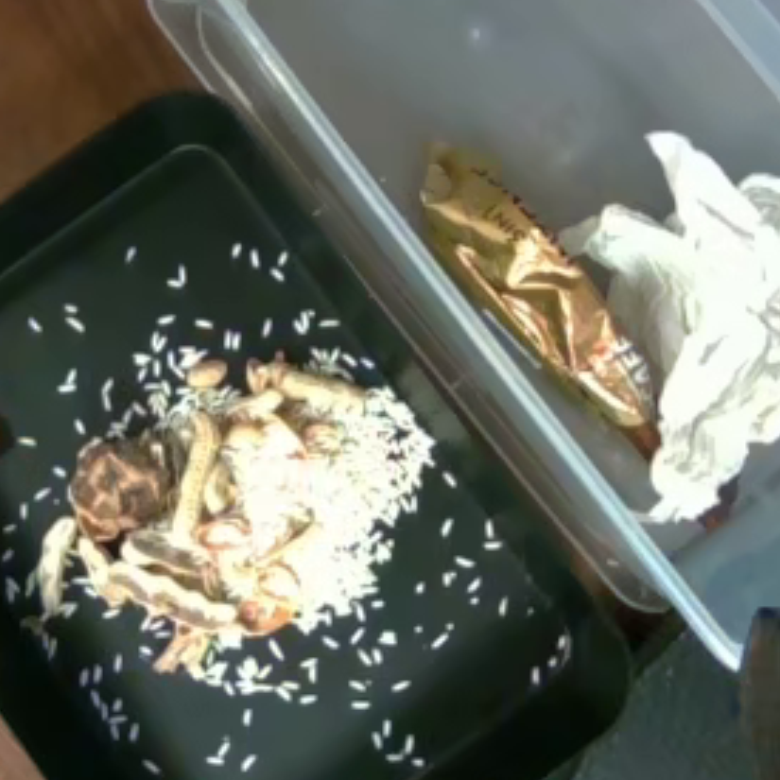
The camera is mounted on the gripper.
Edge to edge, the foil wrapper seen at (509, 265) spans 3.2 centimetres.
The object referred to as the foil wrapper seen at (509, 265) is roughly 12.7 centimetres long.
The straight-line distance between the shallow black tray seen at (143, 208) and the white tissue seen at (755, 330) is 22.7 centimetres.
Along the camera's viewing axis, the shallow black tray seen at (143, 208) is 36.2 centimetres out.
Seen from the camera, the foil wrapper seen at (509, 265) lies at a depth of 33.3 centimetres.
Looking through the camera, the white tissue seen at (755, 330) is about 31.2 centimetres away.
